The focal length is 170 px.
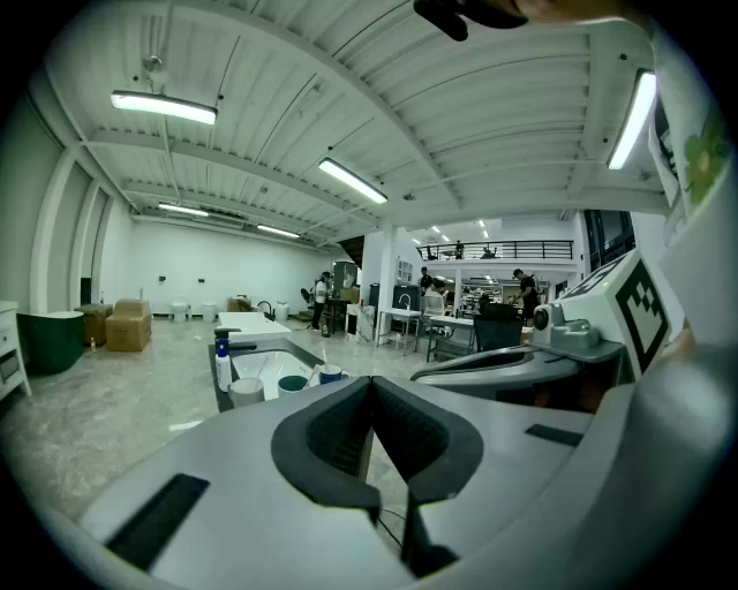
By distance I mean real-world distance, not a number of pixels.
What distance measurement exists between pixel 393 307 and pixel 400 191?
241.5 centimetres

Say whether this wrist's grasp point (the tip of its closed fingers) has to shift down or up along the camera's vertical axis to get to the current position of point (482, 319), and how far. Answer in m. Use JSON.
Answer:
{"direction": "down", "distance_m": 0.227}

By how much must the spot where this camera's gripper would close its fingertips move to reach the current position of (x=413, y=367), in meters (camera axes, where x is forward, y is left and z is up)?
(2.571, -0.729, -1.150)

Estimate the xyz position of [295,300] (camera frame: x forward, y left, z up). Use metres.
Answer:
(5.423, 2.348, -0.216)

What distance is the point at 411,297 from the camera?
12.065ft

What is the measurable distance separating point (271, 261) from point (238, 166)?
3.31 m

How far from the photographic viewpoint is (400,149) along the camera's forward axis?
1888 millimetres

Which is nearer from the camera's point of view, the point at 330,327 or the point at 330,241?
the point at 330,327

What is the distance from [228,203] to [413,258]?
5.03 m

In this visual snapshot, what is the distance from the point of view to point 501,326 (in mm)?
1531

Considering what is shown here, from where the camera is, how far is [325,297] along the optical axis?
4.49m

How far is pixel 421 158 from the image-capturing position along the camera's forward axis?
5.899ft

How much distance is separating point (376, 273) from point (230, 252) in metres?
4.23

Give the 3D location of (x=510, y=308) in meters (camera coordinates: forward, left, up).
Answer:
(1.542, -1.494, -0.155)

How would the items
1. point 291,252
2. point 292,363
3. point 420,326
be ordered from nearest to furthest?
point 292,363 < point 420,326 < point 291,252

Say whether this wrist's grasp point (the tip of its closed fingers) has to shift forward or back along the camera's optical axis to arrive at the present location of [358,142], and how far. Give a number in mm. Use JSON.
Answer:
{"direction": "forward", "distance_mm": 1713}

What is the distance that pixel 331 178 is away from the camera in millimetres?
2646

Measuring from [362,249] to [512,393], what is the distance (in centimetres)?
510.9

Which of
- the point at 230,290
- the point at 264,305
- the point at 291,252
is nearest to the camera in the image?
the point at 264,305

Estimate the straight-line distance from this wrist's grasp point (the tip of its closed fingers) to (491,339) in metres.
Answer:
1.95

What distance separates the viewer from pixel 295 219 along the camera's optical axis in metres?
4.39

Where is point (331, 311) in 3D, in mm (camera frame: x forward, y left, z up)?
(4476, 956, -474)

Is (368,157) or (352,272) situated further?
(352,272)

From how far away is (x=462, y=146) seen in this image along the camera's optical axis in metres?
1.64

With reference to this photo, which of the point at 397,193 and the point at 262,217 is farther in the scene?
the point at 262,217

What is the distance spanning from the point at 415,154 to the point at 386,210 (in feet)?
6.42

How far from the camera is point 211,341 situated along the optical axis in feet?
8.52
